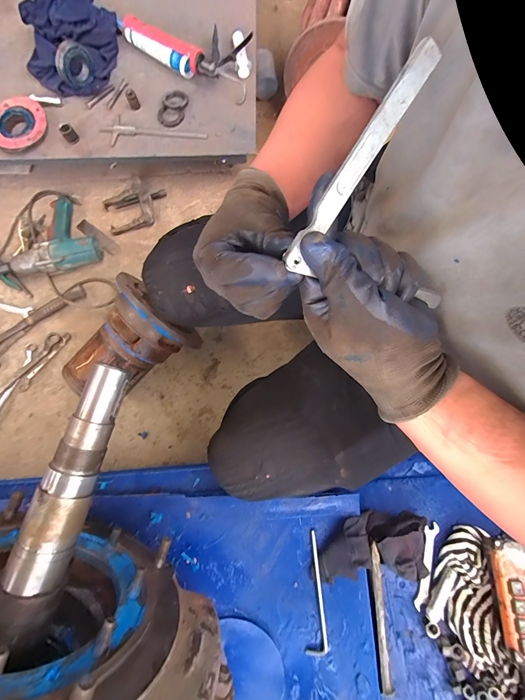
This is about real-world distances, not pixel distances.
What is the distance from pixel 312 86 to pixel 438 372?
0.341 m

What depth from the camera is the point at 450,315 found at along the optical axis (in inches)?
11.10

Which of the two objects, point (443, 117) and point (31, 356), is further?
point (31, 356)

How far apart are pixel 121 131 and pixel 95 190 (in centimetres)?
18.4

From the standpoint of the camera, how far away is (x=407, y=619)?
0.533 meters

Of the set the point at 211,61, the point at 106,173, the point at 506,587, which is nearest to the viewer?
the point at 506,587

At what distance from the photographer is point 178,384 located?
83.3 cm

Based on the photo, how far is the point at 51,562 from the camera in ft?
1.078

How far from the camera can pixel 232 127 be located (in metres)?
0.840

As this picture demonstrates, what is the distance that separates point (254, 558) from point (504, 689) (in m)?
0.421

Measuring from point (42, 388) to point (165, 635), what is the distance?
0.726 meters

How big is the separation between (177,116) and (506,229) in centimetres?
93.8

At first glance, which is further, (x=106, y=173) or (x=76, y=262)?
(x=106, y=173)

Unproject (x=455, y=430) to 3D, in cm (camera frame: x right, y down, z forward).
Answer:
(14.8, 6.1, 23.6)

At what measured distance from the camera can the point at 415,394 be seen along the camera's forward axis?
0.234m

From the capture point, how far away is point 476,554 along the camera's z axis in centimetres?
52.3

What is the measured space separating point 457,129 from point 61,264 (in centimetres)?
92.4

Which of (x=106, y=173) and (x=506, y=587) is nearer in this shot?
(x=506, y=587)

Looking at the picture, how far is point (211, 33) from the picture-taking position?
2.845ft

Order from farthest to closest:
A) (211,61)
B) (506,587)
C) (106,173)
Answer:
(106,173)
(211,61)
(506,587)

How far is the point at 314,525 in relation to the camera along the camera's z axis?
0.551 m

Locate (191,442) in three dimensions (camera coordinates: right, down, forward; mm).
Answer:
(-185, 240, 804)

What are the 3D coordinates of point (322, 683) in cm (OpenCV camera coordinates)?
(9.7, 54.1, 50.0)
